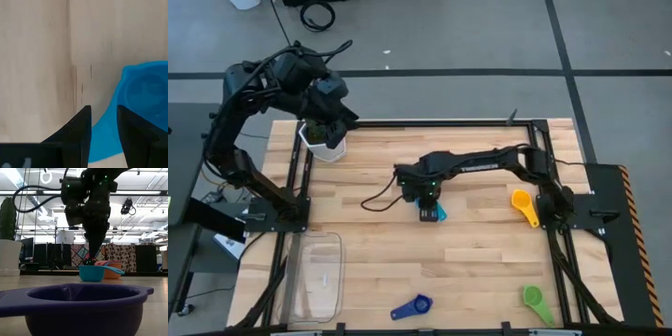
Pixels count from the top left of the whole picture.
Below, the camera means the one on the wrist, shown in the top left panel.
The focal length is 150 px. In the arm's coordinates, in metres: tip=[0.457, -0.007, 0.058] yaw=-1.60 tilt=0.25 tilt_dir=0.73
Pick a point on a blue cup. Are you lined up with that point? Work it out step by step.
Blue cup: at (161, 101)
Where the gripper would land: (109, 93)
Error right in the picture ~ 0.051 m
Error up in the picture ~ -0.007 m
Picture right, in the arm's axes = (cos(yaw), sin(yaw)) = (cos(-1.60), sin(-1.60)) = (-0.029, -1.000)
Picture up, in the arm's axes = (-sin(yaw), cos(yaw)) = (1.000, -0.029)
Move = error right * picture right + error up * picture up = 0.051 * (-0.029, -1.000) + (-0.007) * (1.000, -0.029) = (-0.008, -0.051) m
Goal = tip + move = (0.457, -0.007) + (-0.008, -0.051) = (0.449, -0.058) m
Length of the move = sqrt((-0.008)**2 + (-0.051)**2) = 0.052 m
Lined up (within 0.02 m)? 0.052 >= 0.02, so no
